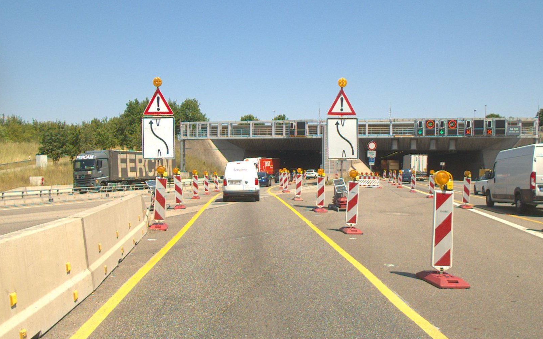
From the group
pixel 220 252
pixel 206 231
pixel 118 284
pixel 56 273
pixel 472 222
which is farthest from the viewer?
pixel 472 222

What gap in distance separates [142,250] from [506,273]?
636cm

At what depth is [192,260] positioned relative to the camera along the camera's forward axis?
30.8 feet

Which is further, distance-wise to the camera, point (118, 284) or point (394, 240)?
point (394, 240)

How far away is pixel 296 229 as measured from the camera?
47.2 ft

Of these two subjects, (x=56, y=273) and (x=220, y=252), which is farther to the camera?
(x=220, y=252)

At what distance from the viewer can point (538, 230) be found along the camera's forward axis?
597 inches

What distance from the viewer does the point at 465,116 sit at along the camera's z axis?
79.6 metres

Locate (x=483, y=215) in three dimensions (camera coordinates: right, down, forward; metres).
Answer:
(7.64, 1.56, 19.75)

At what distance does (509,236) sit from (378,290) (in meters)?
7.82

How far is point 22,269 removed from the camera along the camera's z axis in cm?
463

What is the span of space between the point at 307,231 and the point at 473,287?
6.80 meters

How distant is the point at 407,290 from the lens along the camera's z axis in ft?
24.5

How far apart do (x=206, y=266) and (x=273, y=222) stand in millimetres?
7446

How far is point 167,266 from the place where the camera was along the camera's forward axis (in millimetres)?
8720

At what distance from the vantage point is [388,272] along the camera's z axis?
28.1ft

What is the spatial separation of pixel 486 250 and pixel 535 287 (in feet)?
11.7

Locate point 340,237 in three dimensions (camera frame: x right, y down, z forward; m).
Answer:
(1.67, 1.57, 13.23)

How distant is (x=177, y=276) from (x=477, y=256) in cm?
582

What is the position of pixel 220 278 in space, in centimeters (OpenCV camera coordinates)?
(-73, 149, 778)

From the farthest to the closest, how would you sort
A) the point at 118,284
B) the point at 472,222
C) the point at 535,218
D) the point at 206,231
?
the point at 535,218 > the point at 472,222 > the point at 206,231 > the point at 118,284

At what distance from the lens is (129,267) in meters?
8.57
